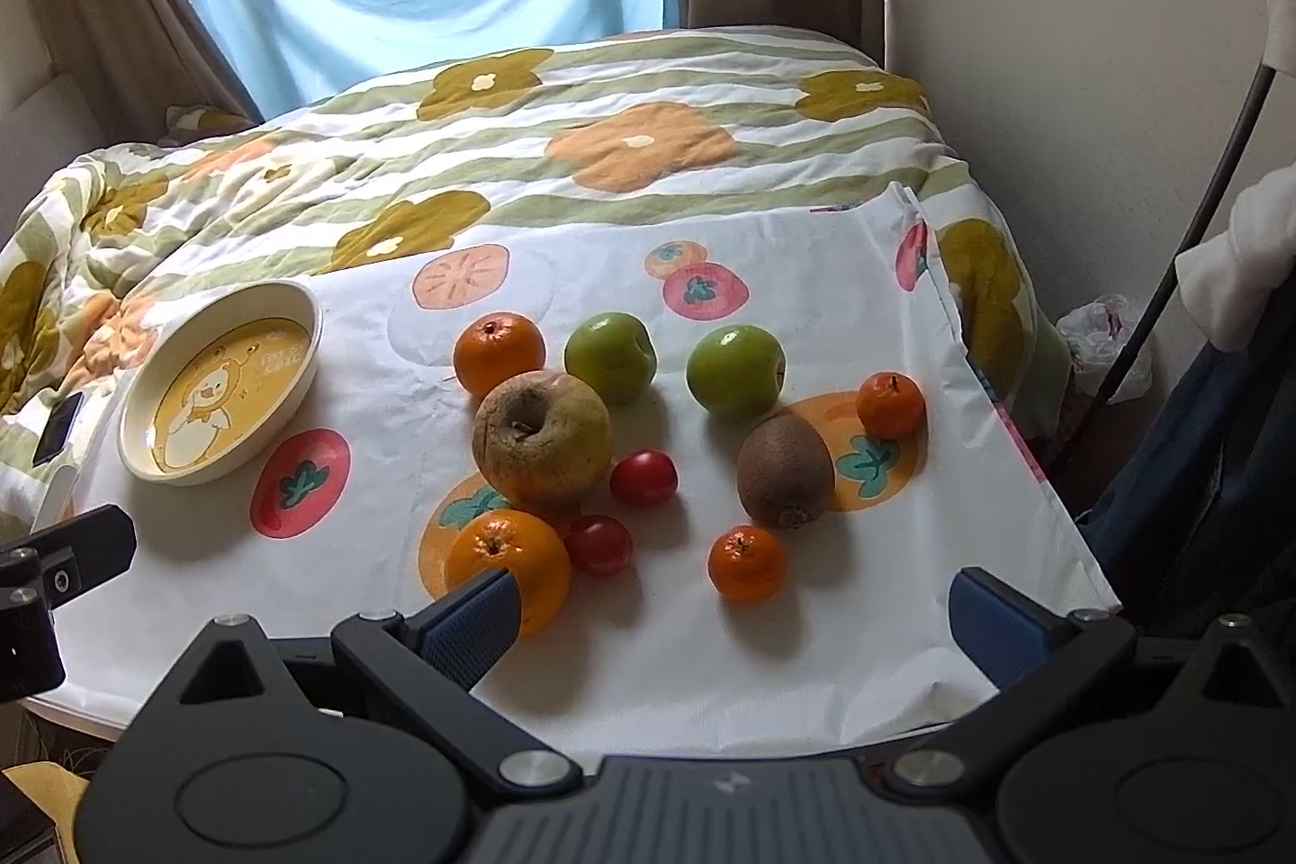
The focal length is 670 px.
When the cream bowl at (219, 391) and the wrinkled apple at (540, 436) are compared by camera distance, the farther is the cream bowl.
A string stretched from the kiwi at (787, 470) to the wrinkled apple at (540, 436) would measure 121 mm.
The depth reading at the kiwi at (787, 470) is 326 mm.
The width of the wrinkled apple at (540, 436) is 71 mm.
